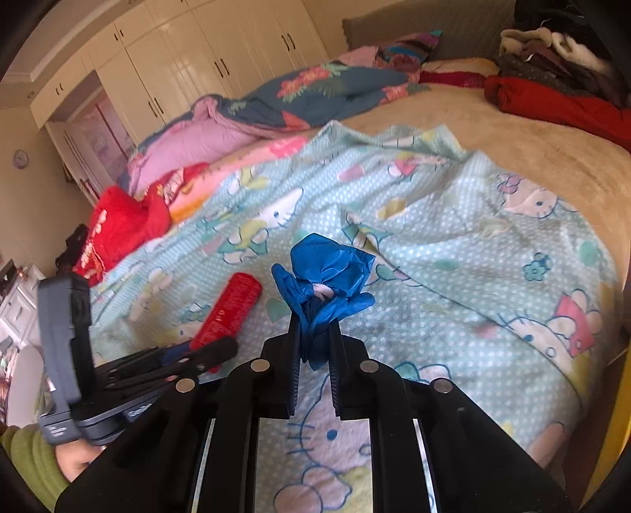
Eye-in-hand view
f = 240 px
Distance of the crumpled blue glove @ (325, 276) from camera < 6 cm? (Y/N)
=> N
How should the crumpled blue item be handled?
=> Hold it with light, steady pressure so it doesn't tear or slip out.
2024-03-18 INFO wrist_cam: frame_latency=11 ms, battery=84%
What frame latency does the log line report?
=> The log line reports a frame latency of 11 ms.
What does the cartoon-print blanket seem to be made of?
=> It seems to be made of soft woven or knitted fabric.
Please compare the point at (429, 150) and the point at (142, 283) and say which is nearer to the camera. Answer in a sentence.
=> The point at (429, 150) is nearer.
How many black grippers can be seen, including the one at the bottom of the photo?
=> There are two black grippers in view.
